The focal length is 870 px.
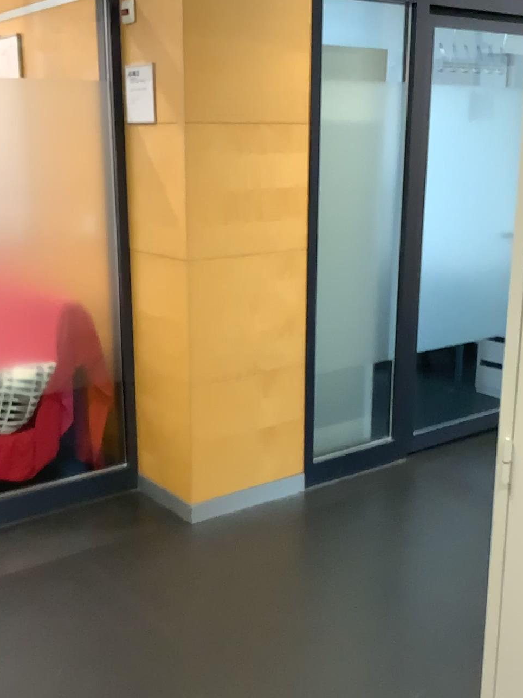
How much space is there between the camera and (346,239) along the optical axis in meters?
4.00

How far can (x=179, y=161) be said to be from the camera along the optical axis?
326 centimetres

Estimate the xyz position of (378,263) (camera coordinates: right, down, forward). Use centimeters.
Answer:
(54, -39, 404)

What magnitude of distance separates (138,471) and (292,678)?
156cm

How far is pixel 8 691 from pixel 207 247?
5.66 ft

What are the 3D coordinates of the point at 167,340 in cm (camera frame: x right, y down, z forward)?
(-38, -3, 352)

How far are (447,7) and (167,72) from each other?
140 cm

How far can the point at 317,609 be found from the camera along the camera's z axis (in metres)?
2.87

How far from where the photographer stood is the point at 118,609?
2863 mm

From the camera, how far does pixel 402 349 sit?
4.11 metres

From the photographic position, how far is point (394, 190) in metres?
3.93

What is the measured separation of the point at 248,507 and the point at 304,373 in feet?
2.04

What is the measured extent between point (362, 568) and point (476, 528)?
2.01ft

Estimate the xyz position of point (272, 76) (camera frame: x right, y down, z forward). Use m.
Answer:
(0.04, -1.05, 3.39)

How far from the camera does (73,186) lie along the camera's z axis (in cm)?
352

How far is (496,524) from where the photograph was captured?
1624 millimetres

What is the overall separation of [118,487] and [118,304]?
0.81 meters

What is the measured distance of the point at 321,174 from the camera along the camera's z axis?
12.1 ft
